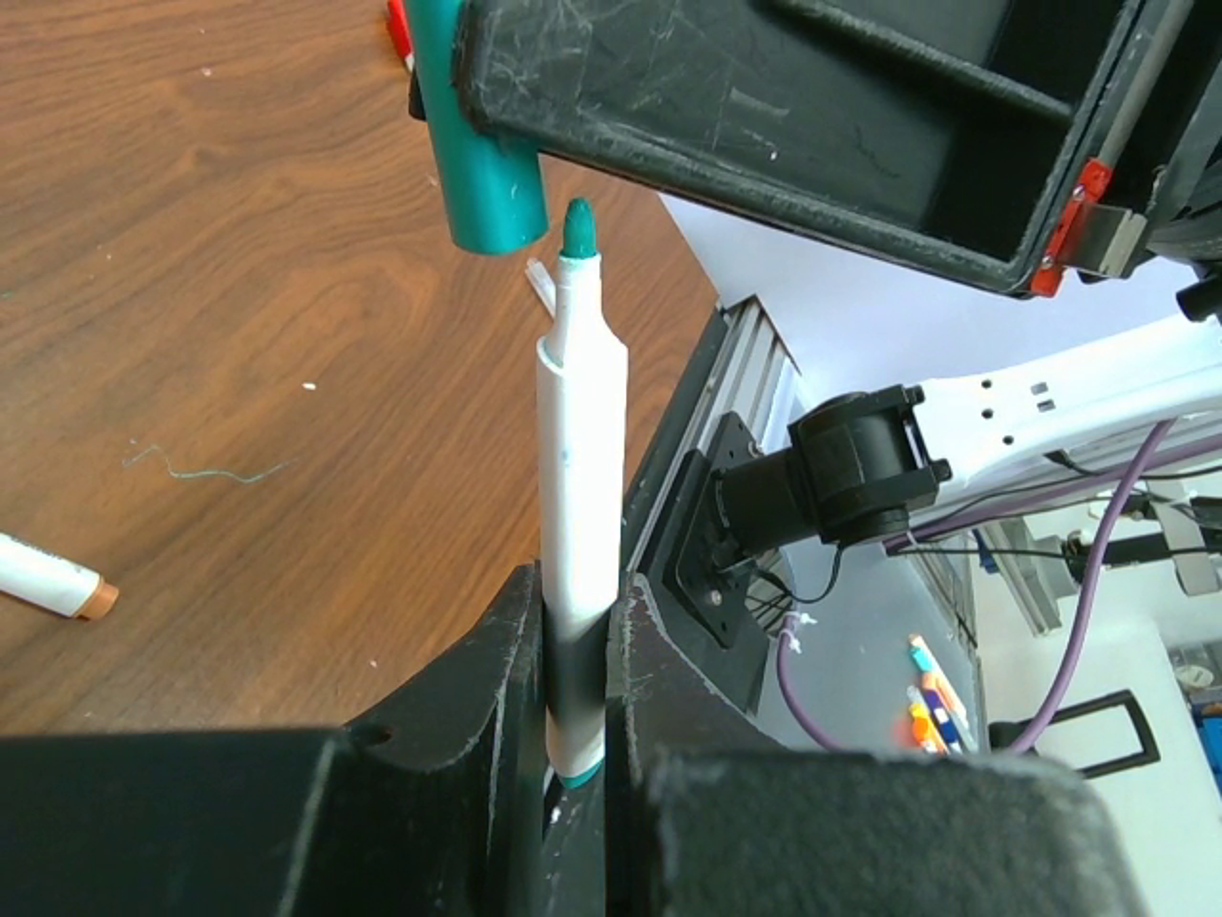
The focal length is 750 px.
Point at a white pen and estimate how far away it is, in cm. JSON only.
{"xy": [583, 358], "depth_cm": 9.9}
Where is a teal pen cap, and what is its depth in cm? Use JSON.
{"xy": [489, 176], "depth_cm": 8.4}
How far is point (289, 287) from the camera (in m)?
0.302
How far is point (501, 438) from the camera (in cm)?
37.6
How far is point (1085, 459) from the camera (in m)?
0.694
